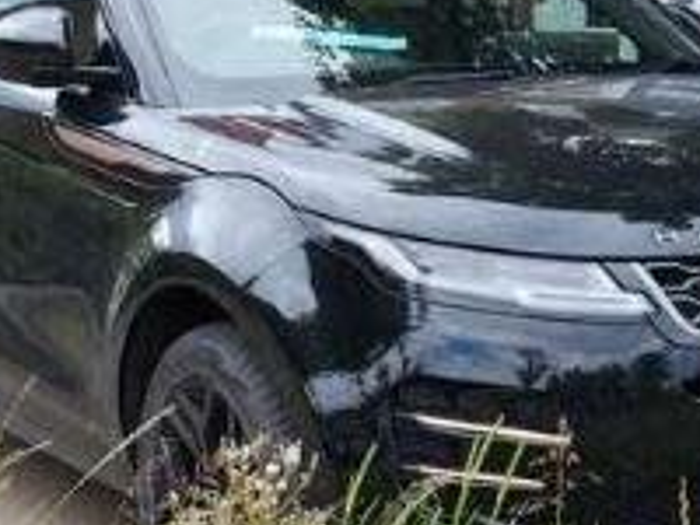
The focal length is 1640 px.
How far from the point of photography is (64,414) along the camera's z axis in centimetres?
398

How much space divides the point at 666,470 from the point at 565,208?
1.66 feet

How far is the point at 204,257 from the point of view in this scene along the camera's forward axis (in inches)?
129

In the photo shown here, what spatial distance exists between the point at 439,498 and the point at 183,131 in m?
1.08

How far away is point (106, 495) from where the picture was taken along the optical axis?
15.1 ft

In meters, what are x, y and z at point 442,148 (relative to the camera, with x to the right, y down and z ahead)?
(0.18, -0.23, 3.25)

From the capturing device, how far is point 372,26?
401 centimetres

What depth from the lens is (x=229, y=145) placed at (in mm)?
3409

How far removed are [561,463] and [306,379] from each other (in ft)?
1.64

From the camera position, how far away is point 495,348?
9.45 feet

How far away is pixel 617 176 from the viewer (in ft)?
10.2

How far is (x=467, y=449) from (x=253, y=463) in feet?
1.37

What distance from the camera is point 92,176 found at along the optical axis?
376 cm

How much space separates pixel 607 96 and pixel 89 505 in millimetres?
1846

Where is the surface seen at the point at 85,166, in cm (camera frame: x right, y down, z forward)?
(-61, -22, 378)

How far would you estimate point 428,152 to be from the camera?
10.6 feet

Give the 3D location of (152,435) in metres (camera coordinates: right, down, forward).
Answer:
(-0.42, 0.37, 3.47)

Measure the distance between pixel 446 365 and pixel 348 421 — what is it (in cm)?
21
